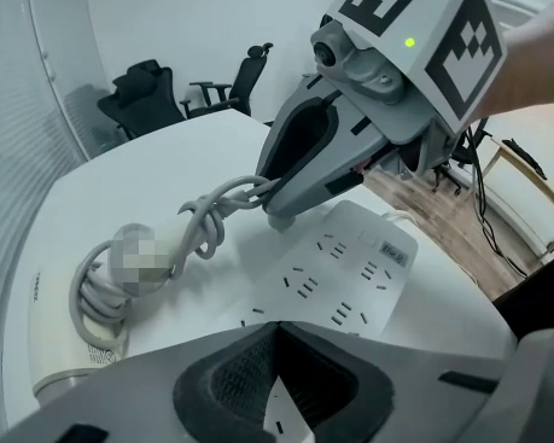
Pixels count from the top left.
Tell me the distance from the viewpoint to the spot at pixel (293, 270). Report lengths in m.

About 0.131 m.

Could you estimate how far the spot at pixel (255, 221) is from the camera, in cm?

I'd estimate 21.1 cm.

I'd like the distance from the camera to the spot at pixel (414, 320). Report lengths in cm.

The depth is 13.5 cm.

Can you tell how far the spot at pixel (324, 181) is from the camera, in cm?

Estimated at 11.2 cm.

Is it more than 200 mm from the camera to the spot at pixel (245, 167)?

Yep

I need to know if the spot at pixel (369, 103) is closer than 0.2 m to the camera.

Yep

